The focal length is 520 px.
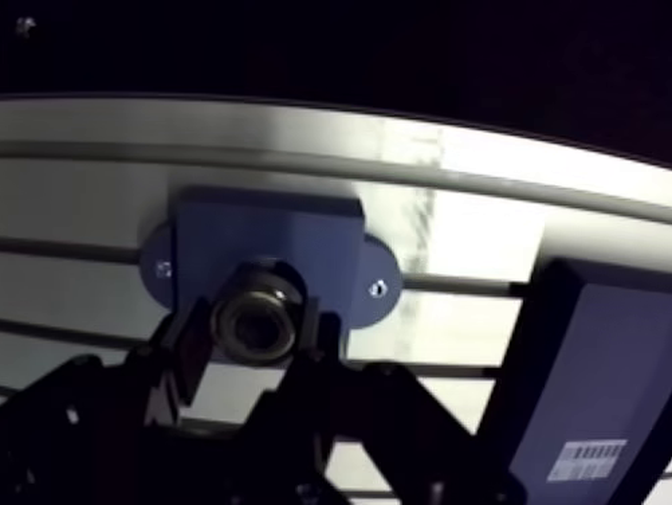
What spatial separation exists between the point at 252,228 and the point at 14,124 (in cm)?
12.9

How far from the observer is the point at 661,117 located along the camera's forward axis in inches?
42.45

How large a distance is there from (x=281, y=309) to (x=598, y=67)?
1.150m

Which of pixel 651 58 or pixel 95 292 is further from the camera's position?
pixel 651 58

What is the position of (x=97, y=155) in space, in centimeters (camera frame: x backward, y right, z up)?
(-21.6, -11.0, 4.5)

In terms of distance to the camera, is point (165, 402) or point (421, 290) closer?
point (165, 402)

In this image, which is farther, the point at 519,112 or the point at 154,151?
the point at 519,112

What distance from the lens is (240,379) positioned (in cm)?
25.7

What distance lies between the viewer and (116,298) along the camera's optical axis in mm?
238

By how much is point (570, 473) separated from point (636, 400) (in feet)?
0.215

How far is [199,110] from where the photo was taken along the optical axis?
20.4 centimetres

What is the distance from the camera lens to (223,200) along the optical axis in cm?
20.1

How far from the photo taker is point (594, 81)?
1.039m

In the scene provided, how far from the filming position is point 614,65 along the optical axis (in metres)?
1.026

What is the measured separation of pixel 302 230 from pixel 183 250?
5.0 cm

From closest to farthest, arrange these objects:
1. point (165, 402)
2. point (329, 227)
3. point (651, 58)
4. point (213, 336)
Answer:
point (165, 402)
point (213, 336)
point (329, 227)
point (651, 58)

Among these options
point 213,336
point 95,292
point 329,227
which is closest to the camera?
point 213,336

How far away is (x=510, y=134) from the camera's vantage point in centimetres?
21.3

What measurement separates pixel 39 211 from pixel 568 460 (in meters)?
0.333

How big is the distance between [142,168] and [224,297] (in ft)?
0.261

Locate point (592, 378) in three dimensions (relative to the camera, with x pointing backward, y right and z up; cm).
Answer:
(-25.8, 14.4, -7.0)

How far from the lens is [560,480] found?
0.291 meters

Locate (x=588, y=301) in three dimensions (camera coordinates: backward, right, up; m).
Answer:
(-0.239, 0.128, -0.024)
